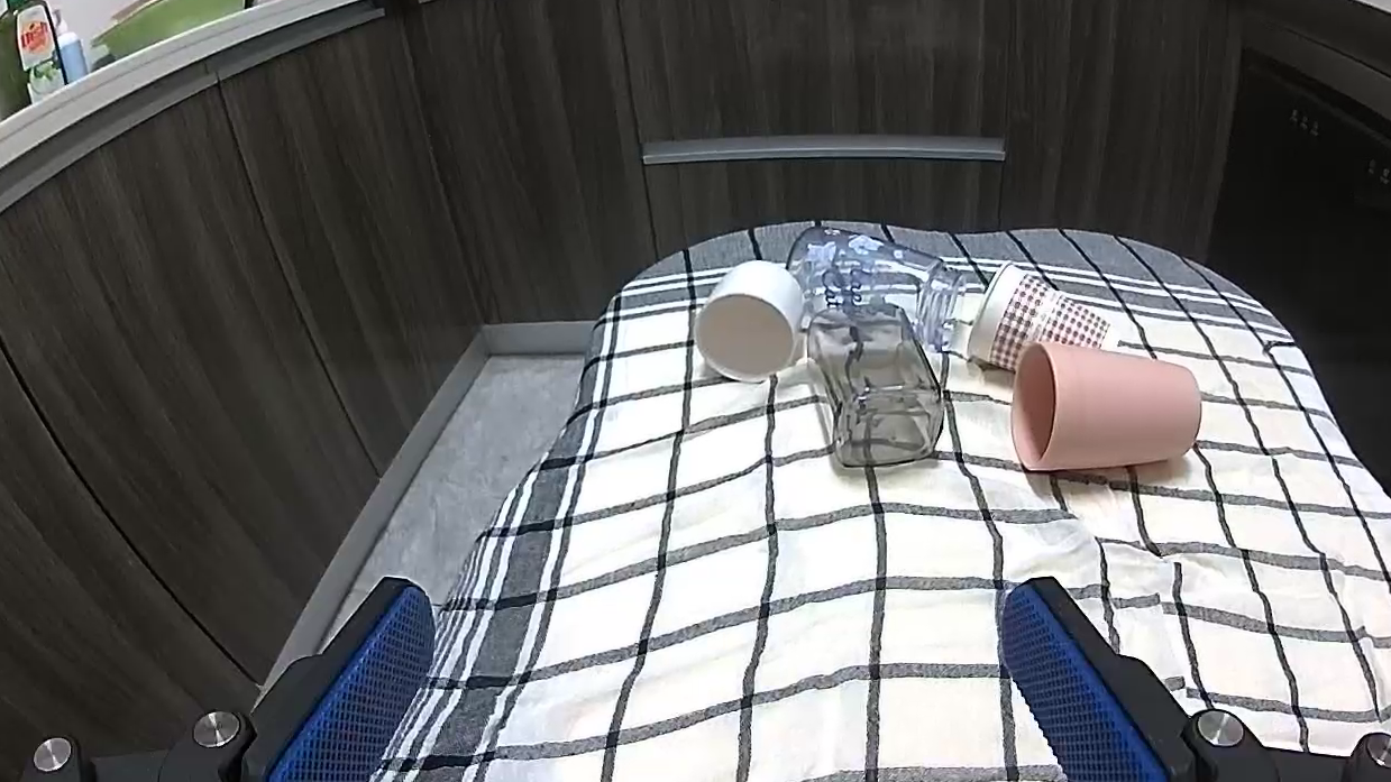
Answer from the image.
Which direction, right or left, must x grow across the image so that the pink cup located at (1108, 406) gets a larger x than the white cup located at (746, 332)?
Right
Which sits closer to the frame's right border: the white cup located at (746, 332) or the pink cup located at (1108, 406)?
The pink cup
